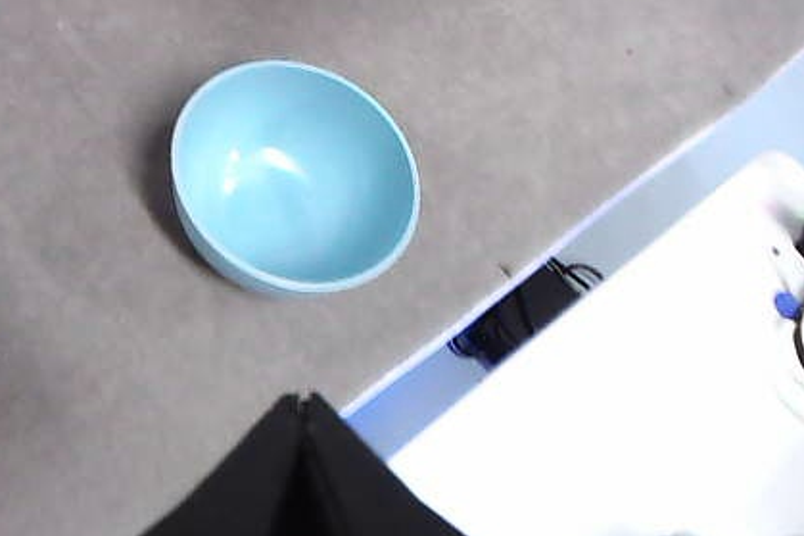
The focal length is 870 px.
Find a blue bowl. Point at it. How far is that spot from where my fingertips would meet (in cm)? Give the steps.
Where the fingertips would meet: pixel (307, 456), depth ≈ 12.3 cm
Blue bowl: pixel (292, 168), depth ≈ 45.3 cm
Forward = object depth − fingertip depth = 45.3 − 12.3 = 33.0 cm
Right of the fingertips ≈ -0.5 cm
Down from the fingertips ≈ -7.1 cm
Total distance = √(forward² + right² + down²) = √(33.0² + (-0.5)² + (-7.1)²) = 33.8 cm
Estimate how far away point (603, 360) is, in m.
0.478
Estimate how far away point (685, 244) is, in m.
0.530
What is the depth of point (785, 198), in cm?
57.1
